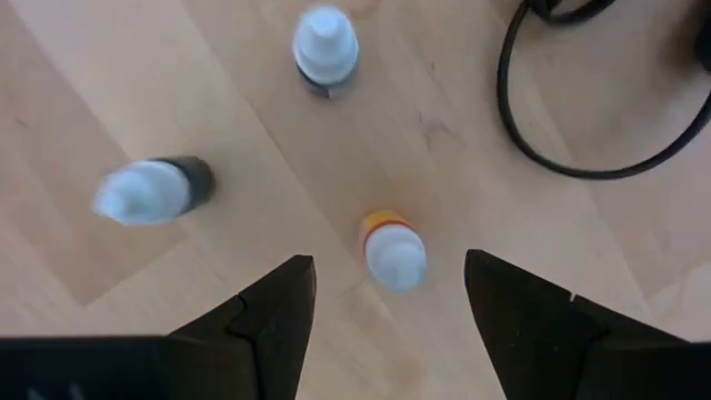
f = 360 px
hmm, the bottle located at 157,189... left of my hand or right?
left
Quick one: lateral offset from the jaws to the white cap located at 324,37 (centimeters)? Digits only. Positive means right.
-1.8
